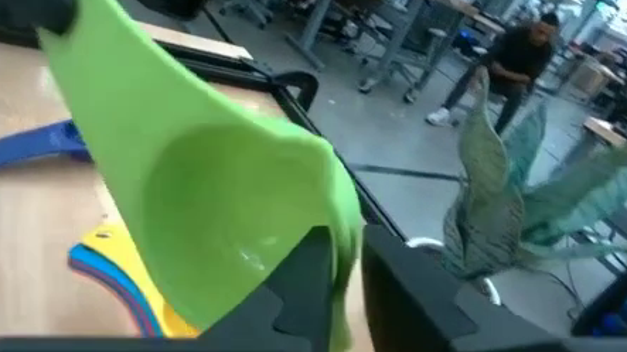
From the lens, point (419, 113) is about 3780 mm away.
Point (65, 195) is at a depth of 366 mm.
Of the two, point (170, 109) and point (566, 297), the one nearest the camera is point (170, 109).
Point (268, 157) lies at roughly 115 mm from the camera.
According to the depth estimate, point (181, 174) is 124 mm from the camera.
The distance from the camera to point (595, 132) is 2476 mm.
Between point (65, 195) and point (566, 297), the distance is 2567 mm.
